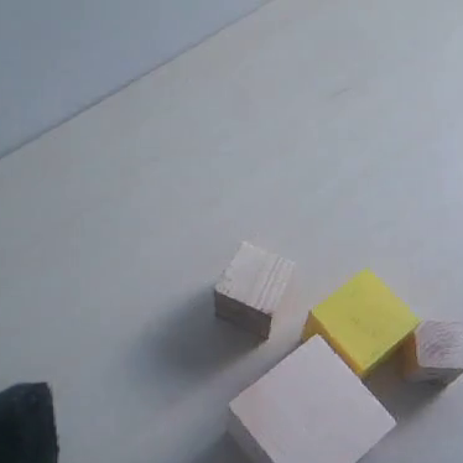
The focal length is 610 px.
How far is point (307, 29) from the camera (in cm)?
65.9
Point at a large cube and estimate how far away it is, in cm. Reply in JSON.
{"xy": [307, 420], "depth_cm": 39.0}
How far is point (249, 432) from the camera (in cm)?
38.5
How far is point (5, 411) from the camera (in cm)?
10.1
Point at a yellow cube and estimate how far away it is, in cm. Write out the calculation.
Position in the image: (363, 321)
Endpoints: (330, 297), (388, 356)
Apparent size = √((388 - 330)² + (356 - 297)²) = 83 px
Physical size ≈ 6.0 cm
Depth = focal length × physical size / apparent size = 610 × 6.0 / 83 = 44.1 cm
